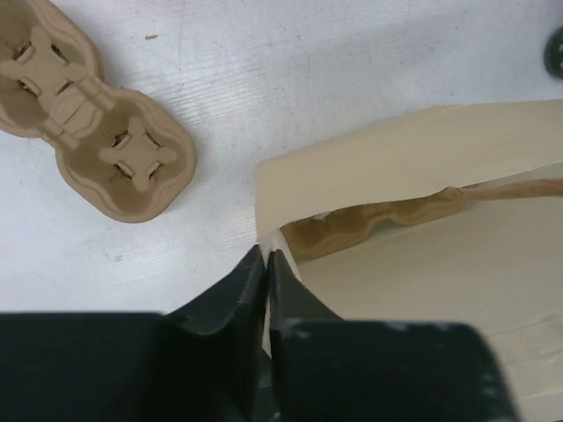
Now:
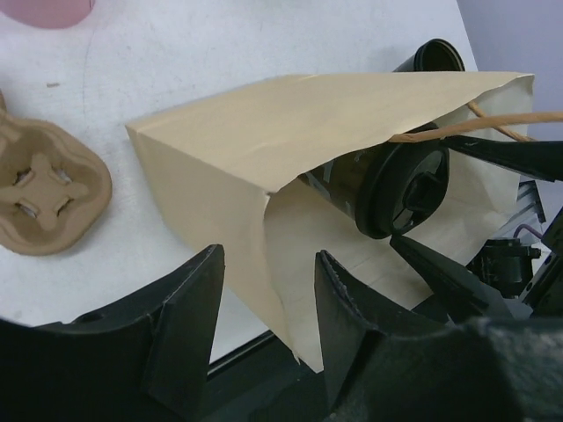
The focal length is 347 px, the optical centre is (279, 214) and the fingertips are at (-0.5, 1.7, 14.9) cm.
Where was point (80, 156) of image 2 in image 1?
[167, 130]
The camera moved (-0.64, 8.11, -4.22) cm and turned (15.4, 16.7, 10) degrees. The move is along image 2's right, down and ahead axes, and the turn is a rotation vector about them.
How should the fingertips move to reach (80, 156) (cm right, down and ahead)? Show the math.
Same point in image 1: (167, 130)
Lens distortion: small
Corrected for the turn = (167, 130) rotated by (-15.4, -16.7, -10) degrees = (37, 253)
Parallax in y = 253 - 156 = 97 px
Pixels from centre = 253 - 214 = 39 px
Depth = (focal length * move down - pixels from centre * move ahead) / parallax = (347 * 8.11 - 39 * (-4.22)) / 97 = (2814.17 - (-164.58)) / 97 = 2978.75 / 97 = 30.7 cm
Right of the camera ~ -17.8 cm
Down from the camera ~ -5.3 cm
Offset = (right, down, depth) - fingertips = (-17.8, -5.3, 30.7) - (-0.5, 1.7, 14.9) = (-17.3, -7.0, 15.8) cm
Between the fingers? no
